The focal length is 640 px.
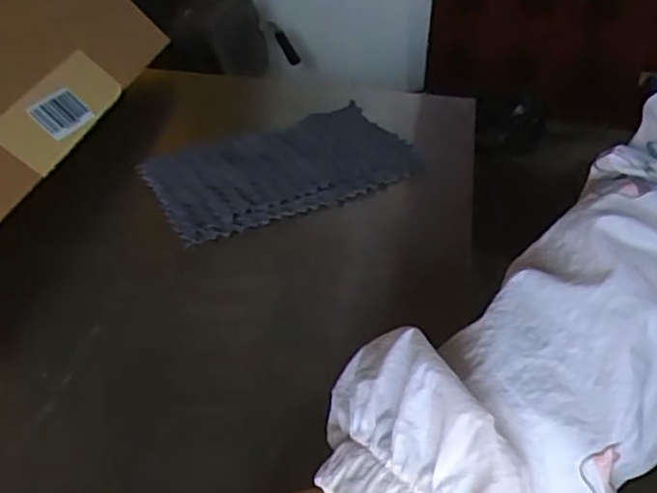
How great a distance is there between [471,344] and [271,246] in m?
0.222

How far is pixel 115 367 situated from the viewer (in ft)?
1.140

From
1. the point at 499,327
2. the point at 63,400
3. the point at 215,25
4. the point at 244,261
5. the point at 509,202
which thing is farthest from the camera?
the point at 509,202

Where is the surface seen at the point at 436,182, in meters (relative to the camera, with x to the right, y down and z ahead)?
(0.081, -0.048, 0.481)

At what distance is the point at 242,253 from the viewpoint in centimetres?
42.0

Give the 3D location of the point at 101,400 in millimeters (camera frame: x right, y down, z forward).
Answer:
(-118, 80, 333)

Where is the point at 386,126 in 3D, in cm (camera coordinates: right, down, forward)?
(4.8, -9.9, 52.5)

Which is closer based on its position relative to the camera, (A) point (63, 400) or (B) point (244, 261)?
(A) point (63, 400)

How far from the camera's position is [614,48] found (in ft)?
3.666

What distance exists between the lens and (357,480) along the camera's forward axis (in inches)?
8.00

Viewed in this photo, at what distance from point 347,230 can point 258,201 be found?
6.7cm

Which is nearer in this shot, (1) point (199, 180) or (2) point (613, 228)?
(2) point (613, 228)

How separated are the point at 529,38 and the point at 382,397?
100.0 cm

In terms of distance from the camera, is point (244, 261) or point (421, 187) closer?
point (244, 261)

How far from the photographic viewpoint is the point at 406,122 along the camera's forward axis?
0.527m

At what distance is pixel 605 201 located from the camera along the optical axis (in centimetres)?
24.8

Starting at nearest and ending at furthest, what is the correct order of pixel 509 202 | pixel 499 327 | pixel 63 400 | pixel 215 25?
pixel 499 327, pixel 63 400, pixel 215 25, pixel 509 202

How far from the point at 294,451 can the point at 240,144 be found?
275 mm

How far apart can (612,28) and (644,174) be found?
3.166ft

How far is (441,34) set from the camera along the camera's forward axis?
41.28 inches

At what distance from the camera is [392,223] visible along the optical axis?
1.474 feet

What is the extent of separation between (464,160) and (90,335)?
0.986 ft

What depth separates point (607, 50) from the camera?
1.119 meters
